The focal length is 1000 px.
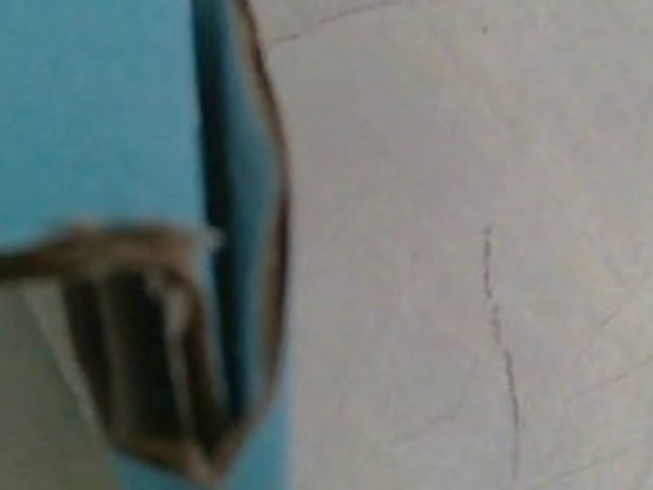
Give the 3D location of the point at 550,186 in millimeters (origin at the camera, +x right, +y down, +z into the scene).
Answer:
(41, -11, 187)

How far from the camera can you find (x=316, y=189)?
172 mm

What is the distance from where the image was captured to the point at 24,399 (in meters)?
0.155

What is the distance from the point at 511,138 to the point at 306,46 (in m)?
0.042

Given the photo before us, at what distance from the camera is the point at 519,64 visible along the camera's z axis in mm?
185

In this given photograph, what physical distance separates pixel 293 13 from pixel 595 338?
0.082 m

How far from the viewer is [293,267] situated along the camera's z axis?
6.70 inches

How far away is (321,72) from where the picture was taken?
0.172 metres

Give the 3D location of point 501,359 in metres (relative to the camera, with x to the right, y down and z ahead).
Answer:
(0.031, 0.021, 0.183)

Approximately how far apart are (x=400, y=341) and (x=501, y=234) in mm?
27

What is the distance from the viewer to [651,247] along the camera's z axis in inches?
7.62

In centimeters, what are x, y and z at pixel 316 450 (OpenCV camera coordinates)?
(-0.2, 3.5, 17.1)

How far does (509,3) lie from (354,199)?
0.047 m

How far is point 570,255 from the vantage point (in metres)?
0.188

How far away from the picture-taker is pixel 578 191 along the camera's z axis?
0.619 ft

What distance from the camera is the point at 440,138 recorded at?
0.589ft
